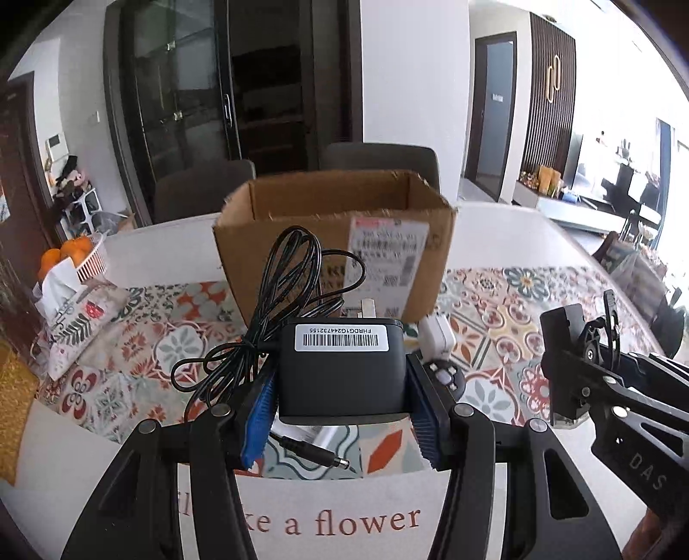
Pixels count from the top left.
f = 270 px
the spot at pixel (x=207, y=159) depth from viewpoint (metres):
1.350
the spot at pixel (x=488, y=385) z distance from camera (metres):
0.255
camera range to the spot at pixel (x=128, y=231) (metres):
0.620
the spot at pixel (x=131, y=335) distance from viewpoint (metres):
0.319
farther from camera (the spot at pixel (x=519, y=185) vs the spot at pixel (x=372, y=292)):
spot at pixel (x=519, y=185)
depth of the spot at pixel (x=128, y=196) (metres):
1.285
